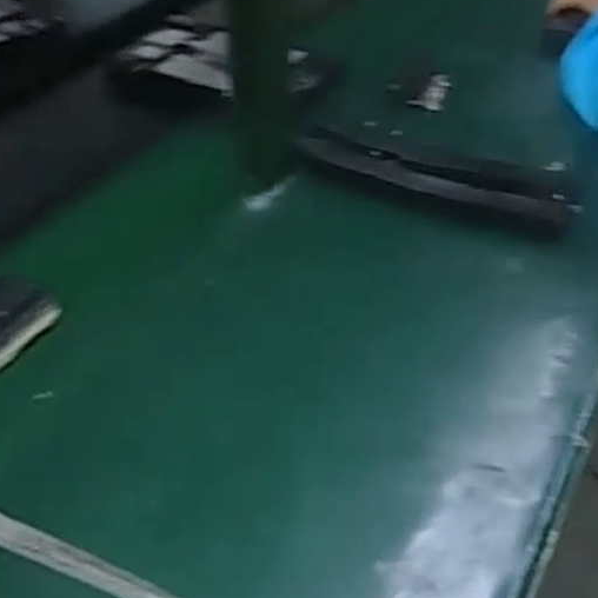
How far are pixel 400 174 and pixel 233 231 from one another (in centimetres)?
16.8

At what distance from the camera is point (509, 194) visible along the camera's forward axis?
0.728 m

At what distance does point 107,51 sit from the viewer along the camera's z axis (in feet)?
3.225

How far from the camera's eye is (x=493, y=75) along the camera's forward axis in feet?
3.262

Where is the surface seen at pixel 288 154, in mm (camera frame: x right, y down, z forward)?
(-8, -139, 766)

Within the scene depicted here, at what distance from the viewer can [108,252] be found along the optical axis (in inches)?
27.27

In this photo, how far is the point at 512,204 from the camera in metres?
0.723

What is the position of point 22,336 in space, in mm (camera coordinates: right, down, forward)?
(-207, 27, 619)

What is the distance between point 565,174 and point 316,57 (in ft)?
1.170

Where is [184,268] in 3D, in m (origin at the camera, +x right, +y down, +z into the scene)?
(-0.099, -0.027, 0.705)

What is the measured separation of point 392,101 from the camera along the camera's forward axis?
2.908ft

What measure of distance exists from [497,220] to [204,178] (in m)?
0.275

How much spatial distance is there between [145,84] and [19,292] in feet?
1.248

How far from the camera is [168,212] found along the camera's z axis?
2.385ft

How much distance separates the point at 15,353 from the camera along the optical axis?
61.1cm

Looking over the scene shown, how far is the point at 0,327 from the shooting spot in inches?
24.19
